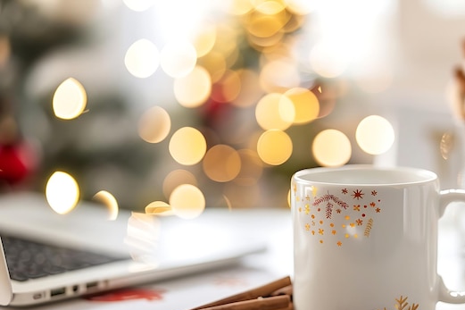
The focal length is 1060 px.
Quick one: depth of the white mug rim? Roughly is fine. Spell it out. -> Sixty-three centimetres
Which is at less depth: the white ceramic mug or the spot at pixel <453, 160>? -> The white ceramic mug
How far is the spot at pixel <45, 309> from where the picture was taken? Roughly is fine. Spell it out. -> Sixty-two centimetres
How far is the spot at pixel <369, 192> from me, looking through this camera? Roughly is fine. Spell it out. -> Fifty-six centimetres
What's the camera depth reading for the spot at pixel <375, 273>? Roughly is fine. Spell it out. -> Fifty-seven centimetres
